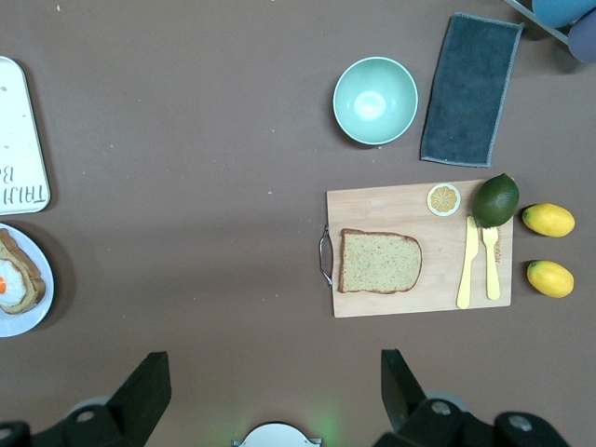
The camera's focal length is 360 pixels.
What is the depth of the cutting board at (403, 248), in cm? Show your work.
Actual size ≈ 32.1 cm
Endpoints: (333, 252), (511, 243)
Apparent size = √((511 - 333)² + (252 - 243)²) = 178 px
Distance = focal length × actual size / apparent size = 360 × 32.1 / 178 = 64.9 cm
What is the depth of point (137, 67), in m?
0.612
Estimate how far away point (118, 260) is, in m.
0.671
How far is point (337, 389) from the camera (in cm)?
70.8
